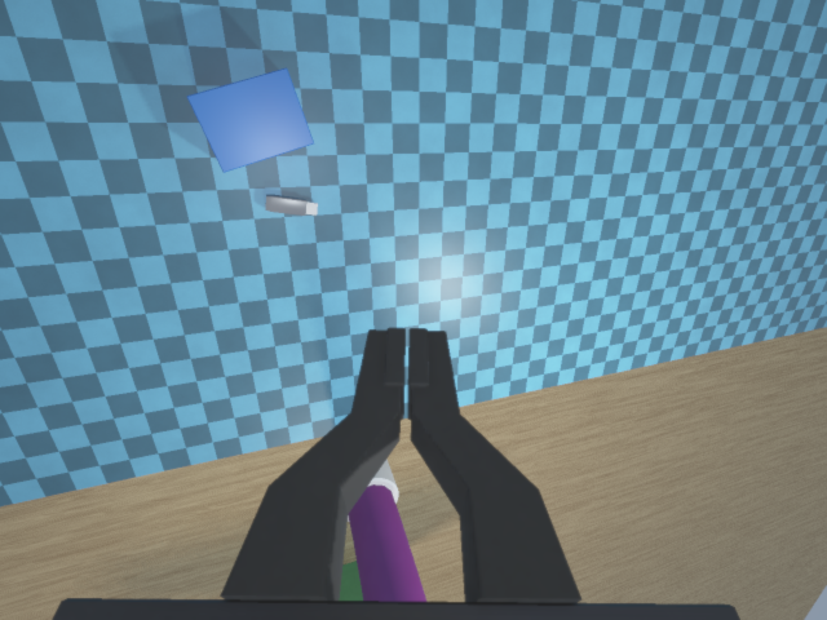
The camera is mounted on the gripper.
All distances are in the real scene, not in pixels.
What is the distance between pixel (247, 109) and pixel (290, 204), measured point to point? Roughly 10 centimetres
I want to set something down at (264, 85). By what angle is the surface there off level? Roughly 0 degrees
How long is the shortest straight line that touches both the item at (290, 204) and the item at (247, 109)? Roughly 3 centimetres
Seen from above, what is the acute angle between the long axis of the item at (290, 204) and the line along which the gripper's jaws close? Roughly 9 degrees
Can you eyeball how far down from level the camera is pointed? Roughly 60 degrees
